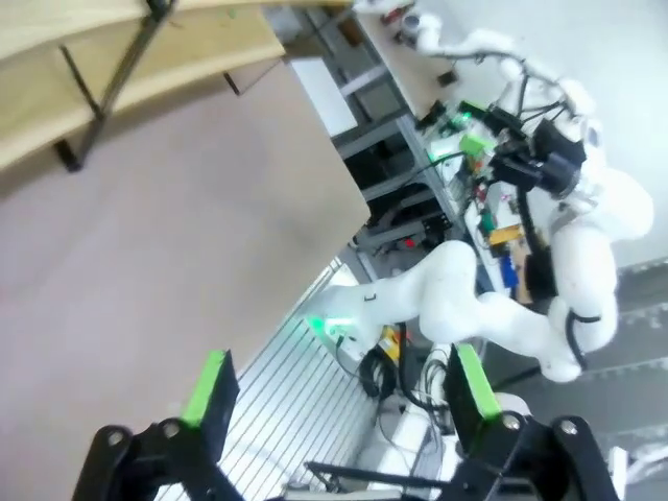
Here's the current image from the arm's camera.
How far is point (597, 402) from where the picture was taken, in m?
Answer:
2.406 m.
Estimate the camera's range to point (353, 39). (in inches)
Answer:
128.2 in.
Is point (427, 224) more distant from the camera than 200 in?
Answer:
Nope.
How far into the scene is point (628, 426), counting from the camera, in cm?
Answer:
206.5 cm.
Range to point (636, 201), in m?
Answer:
0.433 m.
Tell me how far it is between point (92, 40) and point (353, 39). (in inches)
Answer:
135.8 in.
